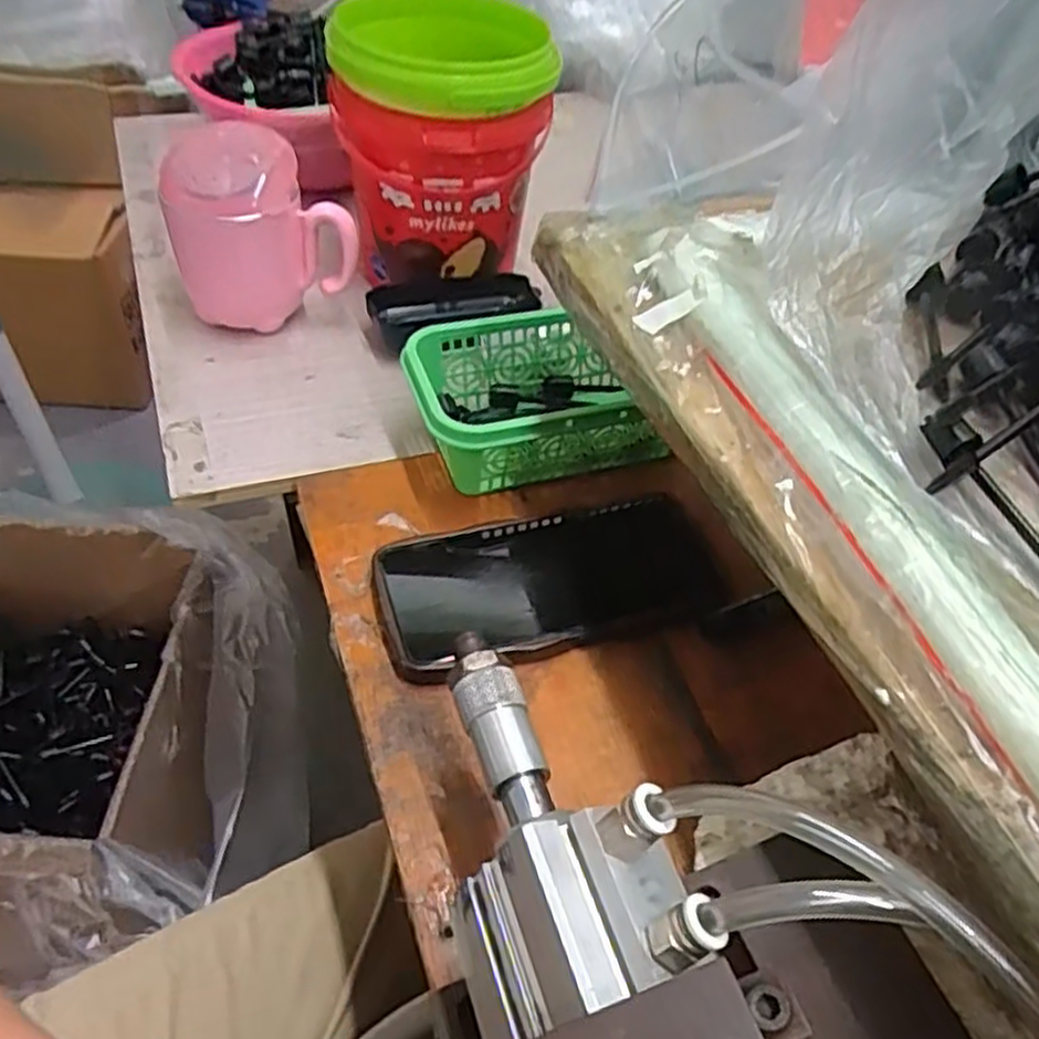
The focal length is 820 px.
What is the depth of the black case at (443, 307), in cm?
55.4
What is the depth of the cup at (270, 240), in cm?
51.2
